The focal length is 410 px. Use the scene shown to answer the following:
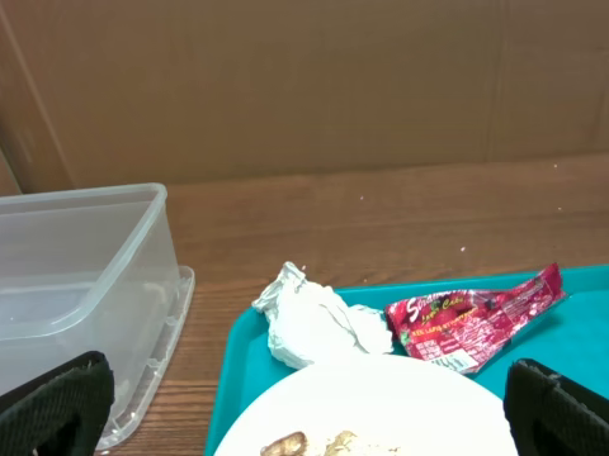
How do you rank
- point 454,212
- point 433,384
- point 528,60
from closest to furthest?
1. point 433,384
2. point 454,212
3. point 528,60

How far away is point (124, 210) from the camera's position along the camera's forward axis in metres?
0.375

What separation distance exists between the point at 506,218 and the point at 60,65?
61.7 cm

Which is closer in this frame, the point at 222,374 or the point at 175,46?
the point at 222,374

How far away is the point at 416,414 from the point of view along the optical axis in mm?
245

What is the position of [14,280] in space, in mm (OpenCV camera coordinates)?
(-301, 55, 429)

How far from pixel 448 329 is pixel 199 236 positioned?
1.018 feet

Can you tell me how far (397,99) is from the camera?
0.559 m

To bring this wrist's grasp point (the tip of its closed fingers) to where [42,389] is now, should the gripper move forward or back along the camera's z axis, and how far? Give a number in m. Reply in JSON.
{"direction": "back", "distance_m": 0.022}

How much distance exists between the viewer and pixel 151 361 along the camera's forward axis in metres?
0.314

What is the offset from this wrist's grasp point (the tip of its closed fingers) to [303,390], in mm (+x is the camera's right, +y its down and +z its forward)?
(-1, 70, 167)

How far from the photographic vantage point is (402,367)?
264 mm

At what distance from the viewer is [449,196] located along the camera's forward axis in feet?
1.679

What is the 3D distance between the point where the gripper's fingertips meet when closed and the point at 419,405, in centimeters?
18.5

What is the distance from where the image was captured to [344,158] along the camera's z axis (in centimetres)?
61.0

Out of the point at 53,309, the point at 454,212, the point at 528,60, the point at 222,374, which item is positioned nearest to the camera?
the point at 222,374

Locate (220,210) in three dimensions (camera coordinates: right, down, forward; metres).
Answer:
(-0.111, -0.023, 0.548)

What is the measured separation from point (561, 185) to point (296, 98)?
0.361 metres

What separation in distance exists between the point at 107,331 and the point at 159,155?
429mm

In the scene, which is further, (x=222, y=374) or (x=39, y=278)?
(x=39, y=278)

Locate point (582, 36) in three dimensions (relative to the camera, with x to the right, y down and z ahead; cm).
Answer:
(34.5, -23.8, 50.0)

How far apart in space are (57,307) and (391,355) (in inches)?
12.57

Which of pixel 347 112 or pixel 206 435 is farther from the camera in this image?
pixel 347 112

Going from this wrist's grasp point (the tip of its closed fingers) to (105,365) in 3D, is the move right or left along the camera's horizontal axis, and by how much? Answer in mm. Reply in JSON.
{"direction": "left", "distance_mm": 46}

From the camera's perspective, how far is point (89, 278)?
16.55 inches

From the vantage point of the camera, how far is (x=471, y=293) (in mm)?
309
